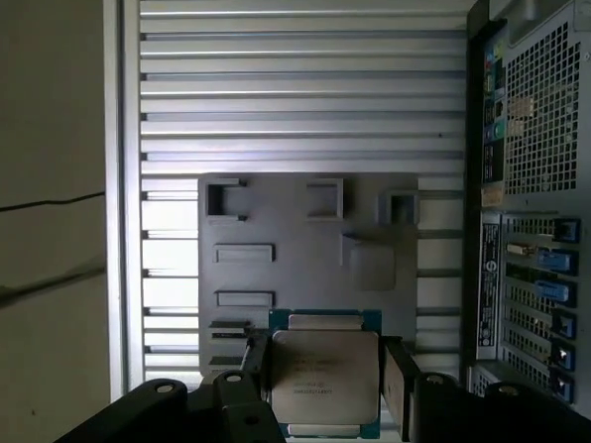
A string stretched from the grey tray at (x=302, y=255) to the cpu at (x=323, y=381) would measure 23.7cm.
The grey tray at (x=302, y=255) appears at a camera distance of 39.0cm.
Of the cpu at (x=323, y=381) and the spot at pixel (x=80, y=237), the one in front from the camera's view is the cpu at (x=323, y=381).
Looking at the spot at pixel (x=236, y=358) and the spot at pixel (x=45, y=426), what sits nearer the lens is the spot at pixel (x=236, y=358).
